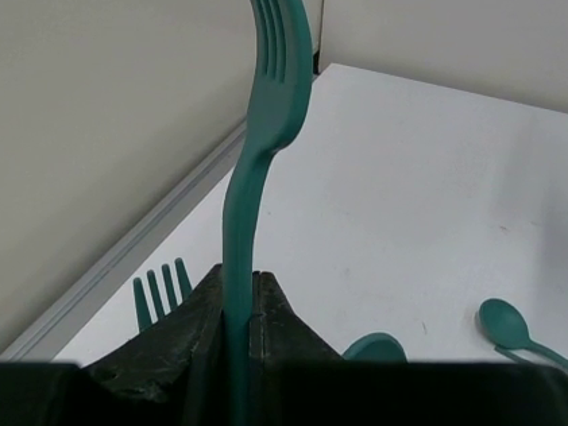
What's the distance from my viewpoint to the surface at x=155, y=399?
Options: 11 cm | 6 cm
6 cm
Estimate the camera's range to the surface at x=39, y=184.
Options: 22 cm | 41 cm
41 cm
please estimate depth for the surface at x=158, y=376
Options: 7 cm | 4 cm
7 cm
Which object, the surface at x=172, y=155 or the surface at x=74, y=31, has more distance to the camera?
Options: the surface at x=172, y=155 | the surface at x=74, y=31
the surface at x=172, y=155
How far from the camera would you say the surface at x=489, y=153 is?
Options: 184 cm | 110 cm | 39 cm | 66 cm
66 cm
